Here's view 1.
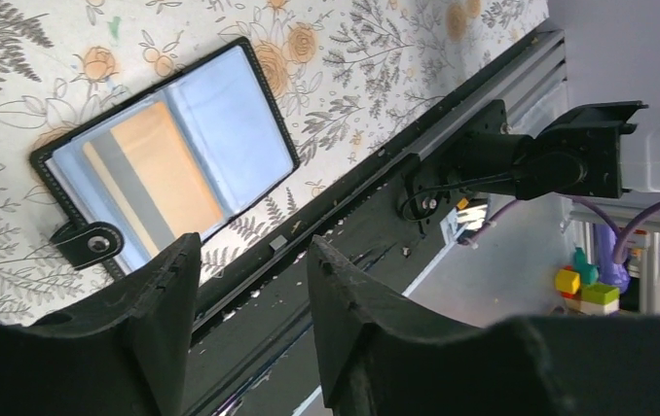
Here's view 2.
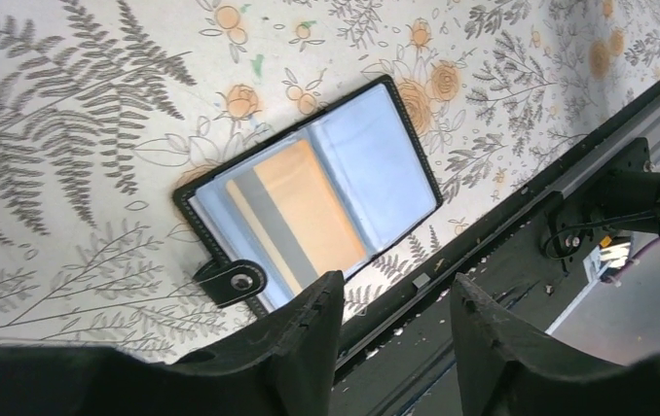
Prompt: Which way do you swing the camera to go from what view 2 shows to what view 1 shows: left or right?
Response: right

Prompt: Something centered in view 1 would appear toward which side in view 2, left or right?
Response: right

